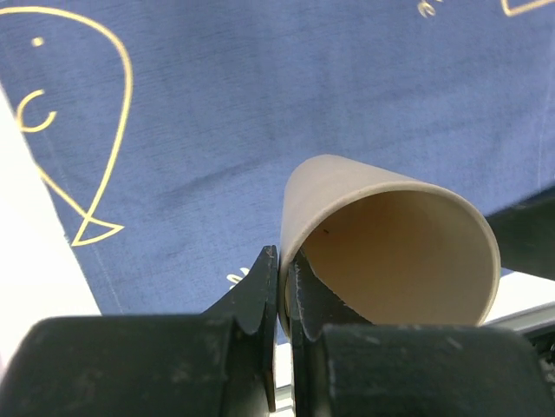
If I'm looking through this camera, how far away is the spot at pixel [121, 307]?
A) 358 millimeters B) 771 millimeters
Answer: A
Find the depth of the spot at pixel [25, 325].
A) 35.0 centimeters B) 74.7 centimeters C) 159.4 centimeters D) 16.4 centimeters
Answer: A
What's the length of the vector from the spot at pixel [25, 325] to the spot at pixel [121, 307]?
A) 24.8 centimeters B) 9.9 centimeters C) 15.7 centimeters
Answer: B
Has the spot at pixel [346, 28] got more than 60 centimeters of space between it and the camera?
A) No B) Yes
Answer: A
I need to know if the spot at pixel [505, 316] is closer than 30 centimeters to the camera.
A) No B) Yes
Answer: A
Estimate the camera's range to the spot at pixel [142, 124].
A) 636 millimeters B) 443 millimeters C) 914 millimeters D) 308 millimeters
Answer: D
